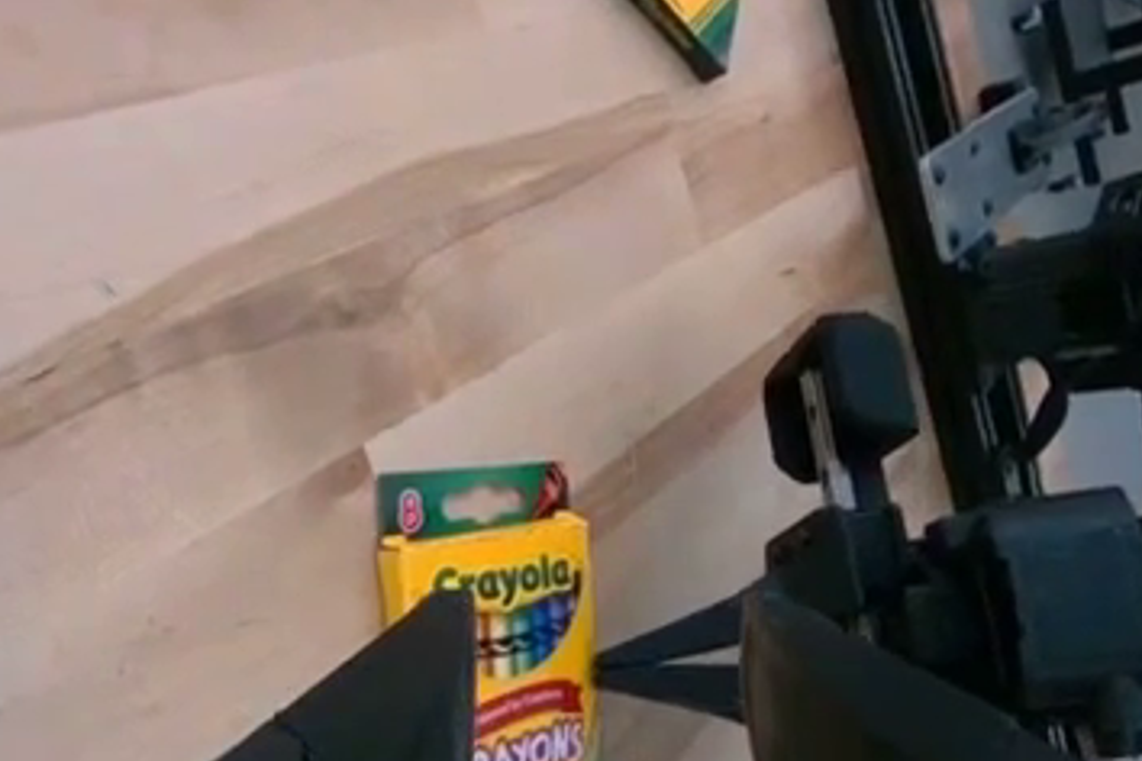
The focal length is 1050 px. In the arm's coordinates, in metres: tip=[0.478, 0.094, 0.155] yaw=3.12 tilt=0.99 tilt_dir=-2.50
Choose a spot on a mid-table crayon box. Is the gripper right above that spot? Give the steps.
Mid-table crayon box: at (482, 533)
Going straight down, the gripper lands at: (24, 643)
Gap right in the picture ~ 0.110 m
Gap up in the picture ~ 0.029 m
Picture right, in the arm's axes = (cos(yaw), sin(yaw)) = (cos(3.12), sin(3.12)) = (-1.000, 0.022)
Picture up, in the arm's axes = (-sin(yaw), cos(yaw)) = (-0.022, -1.000)
Move = gap right * picture right + gap up * picture up = 0.110 * (-1.000, 0.022) + 0.029 * (-0.022, -1.000) = (-0.111, -0.027) m
Target = tip + move = (0.478, 0.094) + (-0.111, -0.027) = (0.367, 0.067) m
Distance to move = sqrt((-0.111)**2 + (-0.027)**2) = 0.114 m
Lined up (within 0.02 m)? 0.114 >= 0.02, so no
